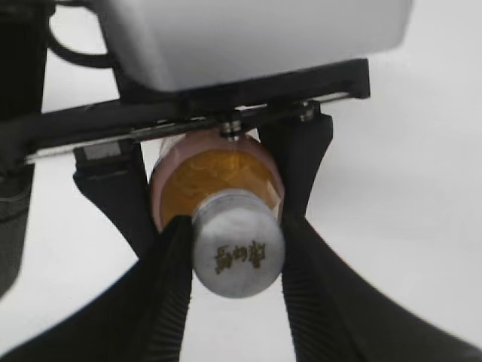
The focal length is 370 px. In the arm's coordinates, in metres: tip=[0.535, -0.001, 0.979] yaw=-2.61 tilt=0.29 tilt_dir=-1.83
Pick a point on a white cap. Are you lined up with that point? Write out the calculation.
White cap: pixel (237, 253)
Where the gripper would land: (239, 244)
Gap right in the image: about -0.004 m
Gap up in the image: about 0.003 m
Image right, in the arm's axes = (cos(yaw), sin(yaw)) = (cos(-2.61), sin(-2.61)) = (-0.862, -0.507)
Image up, in the arm's axes = (-sin(yaw), cos(yaw)) = (0.507, -0.862)
Move = gap right * image right + gap up * image up = -0.004 * (-0.862, -0.507) + 0.003 * (0.507, -0.862) = (0.005, -0.001) m
Target = tip + move = (0.535, -0.001) + (0.005, -0.001) = (0.540, -0.002) m
Length of the move = sqrt(0.005^2 + (-0.001)^2) = 0.005 m
Lined up (within 0.02 m)? 0.005 < 0.02, so yes
